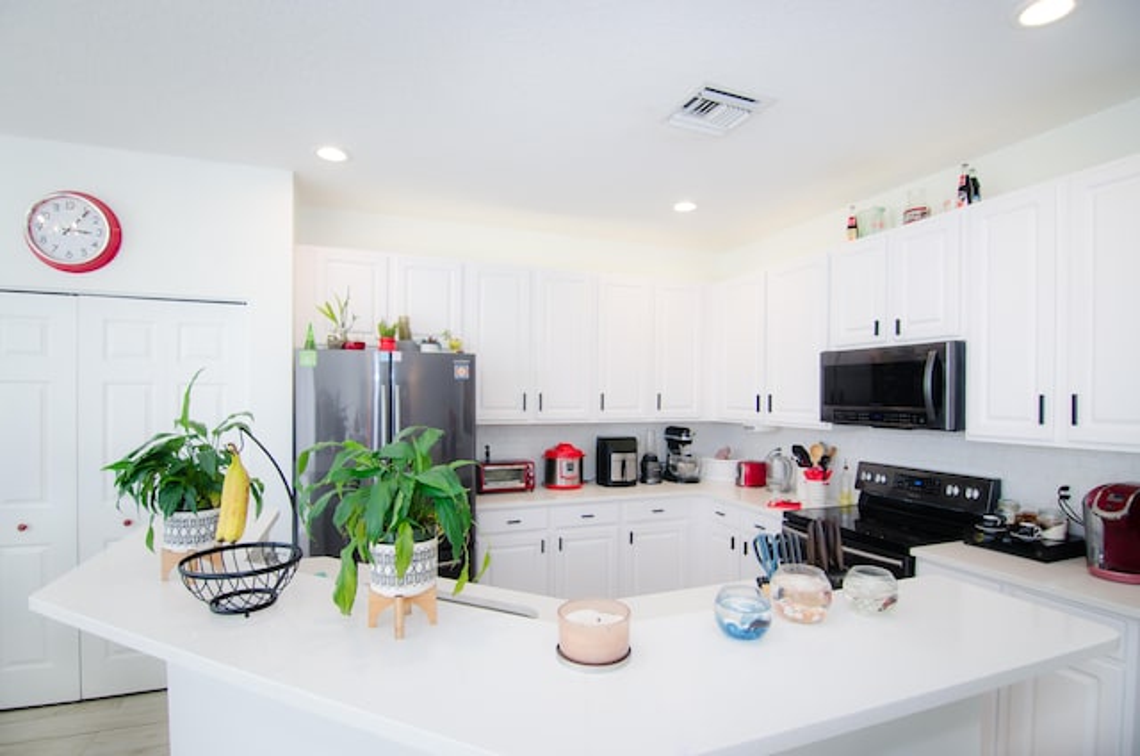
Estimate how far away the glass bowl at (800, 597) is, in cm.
132.2
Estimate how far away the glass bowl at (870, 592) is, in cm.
137.3
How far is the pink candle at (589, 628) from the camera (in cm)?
108.3
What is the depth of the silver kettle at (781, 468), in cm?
378.3
